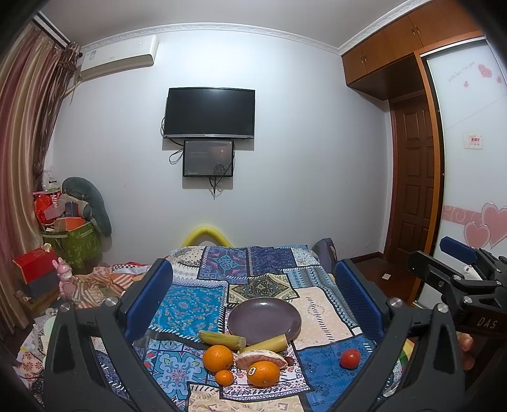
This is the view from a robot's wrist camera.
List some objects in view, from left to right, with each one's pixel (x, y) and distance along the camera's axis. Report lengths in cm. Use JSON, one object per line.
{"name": "black flat-screen television", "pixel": [193, 112], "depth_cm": 135.3}
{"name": "small black monitor", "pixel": [206, 158], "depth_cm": 142.4}
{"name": "orange fruit", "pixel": [217, 358], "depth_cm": 28.8}
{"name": "yellow-green corn cob", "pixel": [233, 342], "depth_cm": 34.8}
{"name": "peeled pomelo segment", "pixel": [244, 360], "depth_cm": 29.8}
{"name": "purple plate", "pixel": [258, 320], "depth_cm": 46.6}

